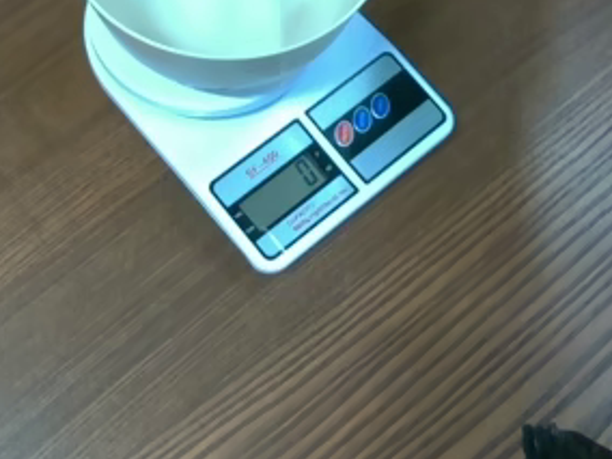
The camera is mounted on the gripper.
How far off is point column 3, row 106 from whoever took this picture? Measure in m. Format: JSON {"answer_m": 0.409}
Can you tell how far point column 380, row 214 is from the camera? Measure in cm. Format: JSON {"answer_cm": 41.7}
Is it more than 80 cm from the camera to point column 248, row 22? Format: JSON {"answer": false}
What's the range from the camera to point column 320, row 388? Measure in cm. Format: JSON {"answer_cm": 38.3}
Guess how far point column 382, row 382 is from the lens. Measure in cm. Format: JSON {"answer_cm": 38.9}
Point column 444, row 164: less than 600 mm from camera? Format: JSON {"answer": true}
